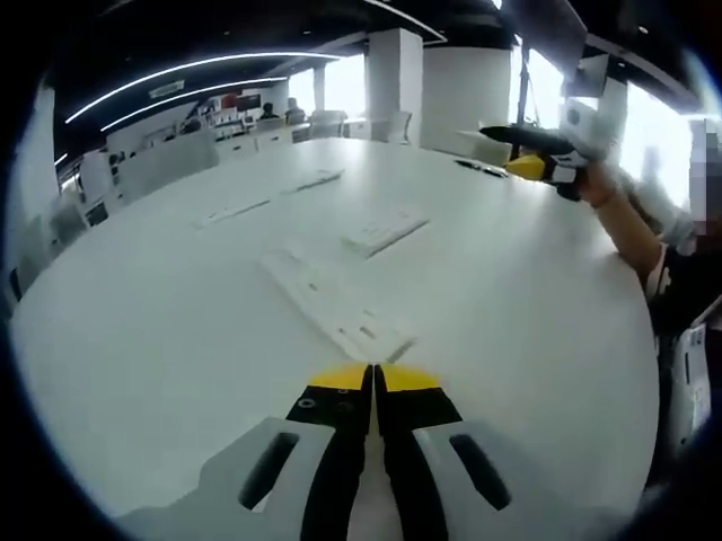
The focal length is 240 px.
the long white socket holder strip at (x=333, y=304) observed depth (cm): 17.9
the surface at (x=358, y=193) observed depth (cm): 37.5
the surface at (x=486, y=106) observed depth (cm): 339.8
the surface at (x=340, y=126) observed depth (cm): 248.2
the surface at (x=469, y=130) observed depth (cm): 381.6
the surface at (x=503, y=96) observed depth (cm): 310.8
